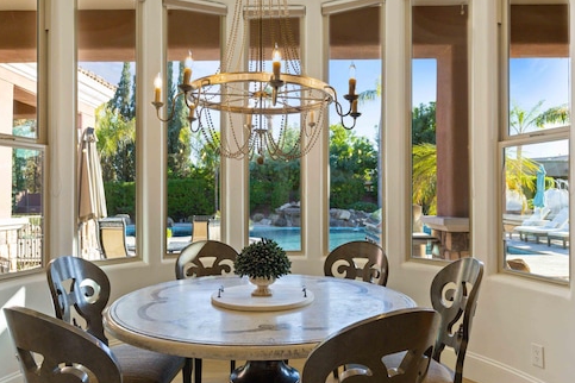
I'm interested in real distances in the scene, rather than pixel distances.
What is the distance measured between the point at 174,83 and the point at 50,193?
138cm

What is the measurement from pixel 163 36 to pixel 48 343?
303cm

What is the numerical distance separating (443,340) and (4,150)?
2.80 meters

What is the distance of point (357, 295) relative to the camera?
2.25 m

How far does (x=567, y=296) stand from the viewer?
2496 mm

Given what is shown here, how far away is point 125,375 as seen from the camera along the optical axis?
201 centimetres

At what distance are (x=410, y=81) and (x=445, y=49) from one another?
1.13 feet

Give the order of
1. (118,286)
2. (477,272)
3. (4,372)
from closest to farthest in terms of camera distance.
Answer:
(477,272) → (4,372) → (118,286)

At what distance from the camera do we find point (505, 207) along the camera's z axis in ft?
9.83

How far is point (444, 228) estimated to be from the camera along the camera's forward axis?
341 centimetres

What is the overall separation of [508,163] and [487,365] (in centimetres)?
136

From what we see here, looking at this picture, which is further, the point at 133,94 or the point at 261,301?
the point at 133,94

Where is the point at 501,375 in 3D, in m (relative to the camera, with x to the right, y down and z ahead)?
(1.38, 1.19, 2.90)

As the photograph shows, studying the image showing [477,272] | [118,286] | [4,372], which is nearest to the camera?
[477,272]

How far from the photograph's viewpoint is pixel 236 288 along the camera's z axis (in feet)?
7.72

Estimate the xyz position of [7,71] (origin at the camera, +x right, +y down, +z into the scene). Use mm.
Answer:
(-1814, -775, 2796)

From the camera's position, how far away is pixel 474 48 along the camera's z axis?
124 inches

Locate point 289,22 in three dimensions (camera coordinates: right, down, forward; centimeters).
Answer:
(2, -152, 395)

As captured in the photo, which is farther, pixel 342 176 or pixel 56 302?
pixel 342 176

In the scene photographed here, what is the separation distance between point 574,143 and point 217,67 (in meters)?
2.75

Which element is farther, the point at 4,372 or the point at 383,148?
the point at 383,148

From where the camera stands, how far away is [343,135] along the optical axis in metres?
3.86

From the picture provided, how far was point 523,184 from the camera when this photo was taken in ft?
9.42
